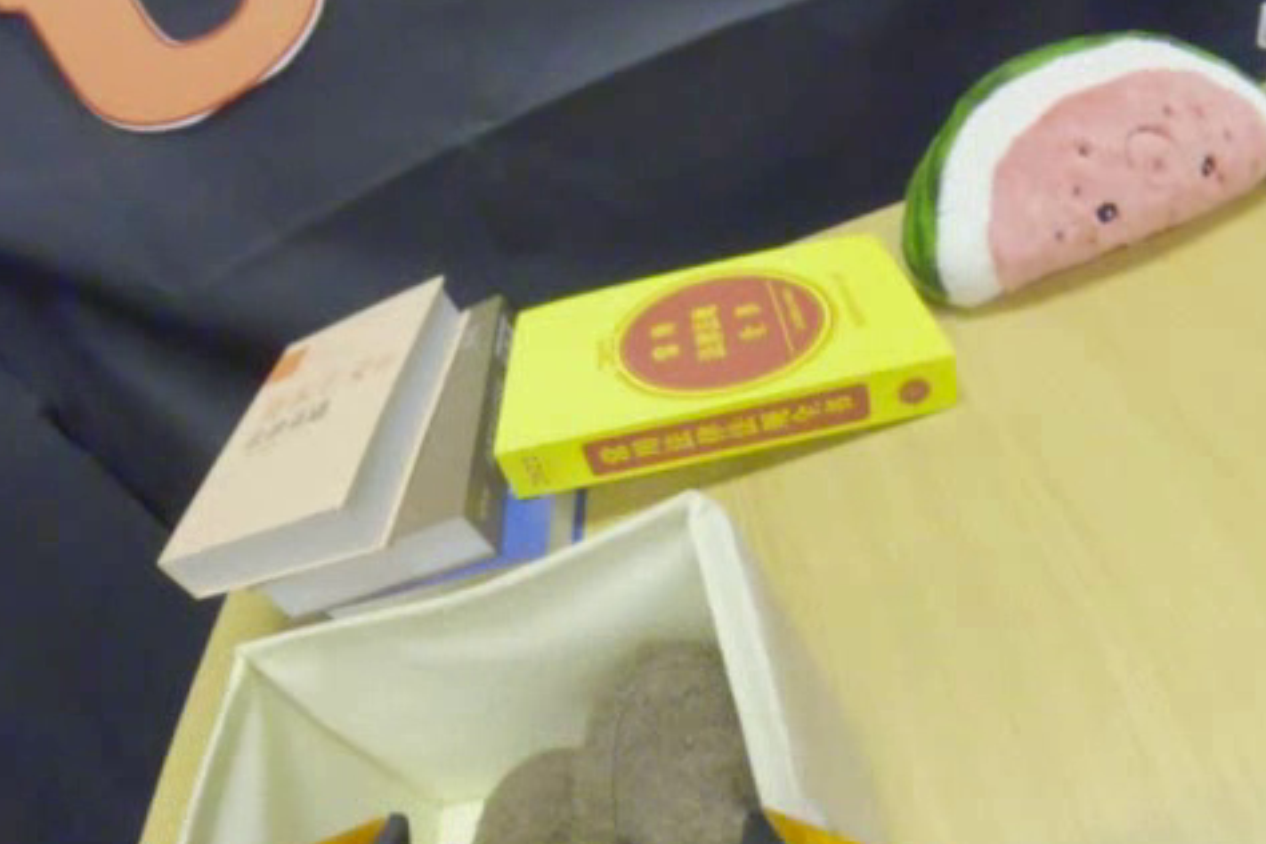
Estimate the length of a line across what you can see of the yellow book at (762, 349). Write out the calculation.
True size ≈ 27.0 cm
Opposite edges: (504, 405), (927, 315)
Size in pixels = √((927 − 504)² + (405 − 315)²) = 432 px
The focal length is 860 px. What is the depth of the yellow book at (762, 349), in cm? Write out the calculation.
Depth = focal length × true size ÷ size in pixels = 860 × 27.0 ÷ 432 = 53.8 cm
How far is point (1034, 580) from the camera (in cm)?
36.8
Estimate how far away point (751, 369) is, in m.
0.50
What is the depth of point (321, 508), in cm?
48.3
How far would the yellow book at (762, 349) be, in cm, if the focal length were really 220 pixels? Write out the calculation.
Depth = focal length × true size ÷ size in pixels = 220 × 27.0 ÷ 432 = 13.8 cm
